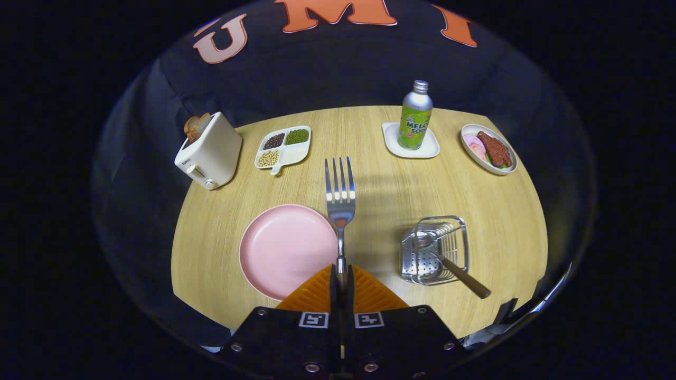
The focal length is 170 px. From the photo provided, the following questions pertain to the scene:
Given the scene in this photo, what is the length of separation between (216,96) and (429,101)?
0.91 m

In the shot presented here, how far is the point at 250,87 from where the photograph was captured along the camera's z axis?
1.694 ft

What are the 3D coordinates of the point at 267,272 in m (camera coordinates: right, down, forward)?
(-0.146, 0.168, 0.287)

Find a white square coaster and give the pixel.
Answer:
(430, 147)

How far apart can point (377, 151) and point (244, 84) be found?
666 millimetres

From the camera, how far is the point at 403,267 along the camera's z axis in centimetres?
25.1

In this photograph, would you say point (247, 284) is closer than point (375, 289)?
No

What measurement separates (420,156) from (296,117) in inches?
17.83

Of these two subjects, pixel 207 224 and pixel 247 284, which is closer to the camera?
pixel 247 284

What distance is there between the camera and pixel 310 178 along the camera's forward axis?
38.9 centimetres

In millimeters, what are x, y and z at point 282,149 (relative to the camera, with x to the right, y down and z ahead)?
(-161, -148, 432)

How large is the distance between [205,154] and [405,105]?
46.1 centimetres

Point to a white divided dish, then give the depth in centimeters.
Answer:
(283, 148), 43.5 centimeters

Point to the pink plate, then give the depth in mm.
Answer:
[285, 250], 306 mm

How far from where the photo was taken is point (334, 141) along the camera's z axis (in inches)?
17.45

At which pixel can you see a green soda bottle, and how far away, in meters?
(415, 121), 0.298 meters

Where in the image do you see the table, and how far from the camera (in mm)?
(380, 179), 360 mm

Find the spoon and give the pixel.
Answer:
(449, 266)

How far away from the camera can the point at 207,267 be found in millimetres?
303

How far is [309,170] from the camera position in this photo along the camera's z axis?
1.313 ft

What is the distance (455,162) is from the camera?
353mm

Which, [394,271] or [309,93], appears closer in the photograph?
[394,271]

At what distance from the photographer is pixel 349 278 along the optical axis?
0.11 metres
